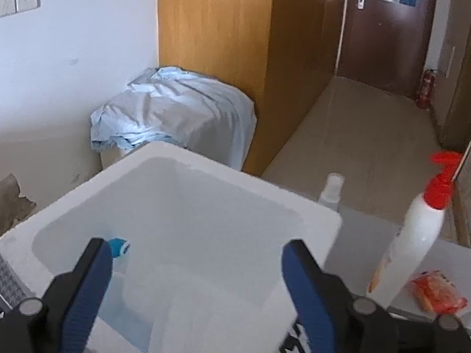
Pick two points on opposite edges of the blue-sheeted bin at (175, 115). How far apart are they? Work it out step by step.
True size ≈ 72.3 cm
Edges: (90, 116), (256, 119)
Apparent size = √((256 − 90)² + (119 − 116)²) = 166 px
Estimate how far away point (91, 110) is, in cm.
132.2
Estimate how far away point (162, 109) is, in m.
1.28
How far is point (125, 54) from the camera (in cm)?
138.3
